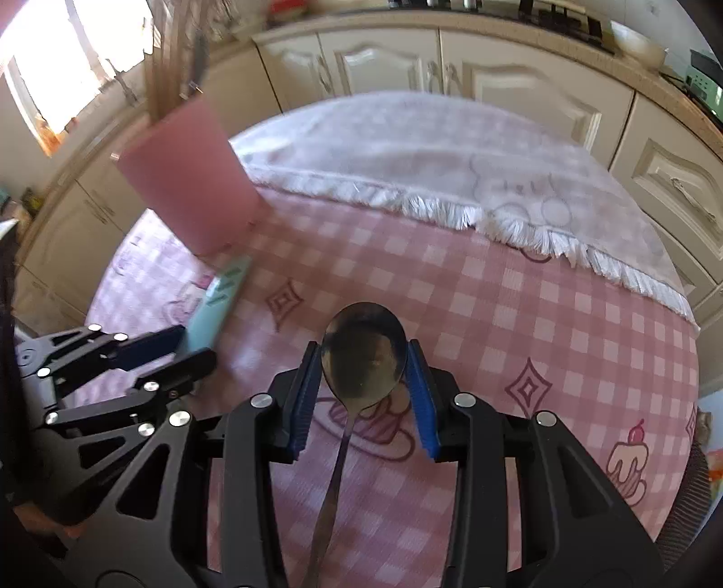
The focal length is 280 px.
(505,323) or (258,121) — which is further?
(258,121)

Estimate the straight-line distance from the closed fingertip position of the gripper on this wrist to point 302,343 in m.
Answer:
0.04

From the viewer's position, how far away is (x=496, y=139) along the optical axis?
0.21m

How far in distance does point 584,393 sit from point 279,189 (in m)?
0.26

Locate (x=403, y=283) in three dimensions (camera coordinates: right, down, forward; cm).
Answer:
(2.2, 0.3, 15.4)

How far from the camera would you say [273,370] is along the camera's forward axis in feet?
0.46

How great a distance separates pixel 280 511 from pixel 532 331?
16.0cm

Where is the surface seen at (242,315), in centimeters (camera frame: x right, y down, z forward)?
(-7.6, 2.3, 16.2)

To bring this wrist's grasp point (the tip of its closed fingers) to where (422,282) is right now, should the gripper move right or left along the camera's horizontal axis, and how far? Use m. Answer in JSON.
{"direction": "right", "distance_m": 0.031}

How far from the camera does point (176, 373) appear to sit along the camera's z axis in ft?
0.38

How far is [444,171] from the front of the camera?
19.3 centimetres

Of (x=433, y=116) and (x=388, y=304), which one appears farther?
(x=433, y=116)

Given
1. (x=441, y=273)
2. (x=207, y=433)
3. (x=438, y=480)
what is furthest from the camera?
(x=441, y=273)

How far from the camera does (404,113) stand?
25.2 cm

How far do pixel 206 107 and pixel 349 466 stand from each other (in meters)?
0.22

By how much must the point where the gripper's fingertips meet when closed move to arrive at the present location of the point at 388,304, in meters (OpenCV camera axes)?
(0.012, -0.023, 0.021)

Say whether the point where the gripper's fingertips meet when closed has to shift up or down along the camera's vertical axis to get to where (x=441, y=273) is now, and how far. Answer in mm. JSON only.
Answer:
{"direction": "up", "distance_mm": 40}

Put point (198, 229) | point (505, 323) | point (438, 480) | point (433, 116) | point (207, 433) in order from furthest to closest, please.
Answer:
1. point (433, 116)
2. point (198, 229)
3. point (505, 323)
4. point (438, 480)
5. point (207, 433)

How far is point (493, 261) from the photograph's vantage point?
150 mm

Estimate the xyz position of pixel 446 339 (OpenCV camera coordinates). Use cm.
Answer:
(4.1, 3.0, 13.4)

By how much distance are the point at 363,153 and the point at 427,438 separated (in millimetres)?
215

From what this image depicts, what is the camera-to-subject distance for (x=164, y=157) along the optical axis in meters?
0.12

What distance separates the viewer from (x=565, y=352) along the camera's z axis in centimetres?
11.5

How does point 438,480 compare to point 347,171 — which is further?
point 347,171

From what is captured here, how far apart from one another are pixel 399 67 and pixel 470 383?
2.329 feet

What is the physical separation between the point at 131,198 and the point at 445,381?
117.8cm

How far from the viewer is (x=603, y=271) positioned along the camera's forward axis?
0.421ft
